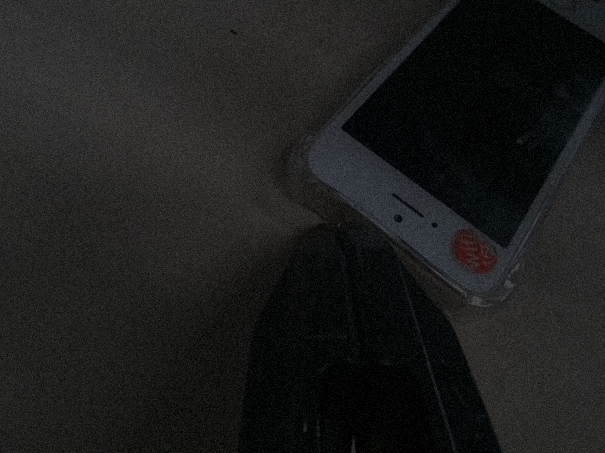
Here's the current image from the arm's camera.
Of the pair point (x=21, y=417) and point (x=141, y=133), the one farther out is point (x=141, y=133).
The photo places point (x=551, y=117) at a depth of 13 cm.
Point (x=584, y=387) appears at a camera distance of 10 cm.
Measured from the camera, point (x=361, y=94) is 12 cm away.
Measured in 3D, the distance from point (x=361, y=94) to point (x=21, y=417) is 10 cm.
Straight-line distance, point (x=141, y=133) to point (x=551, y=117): 11 cm.
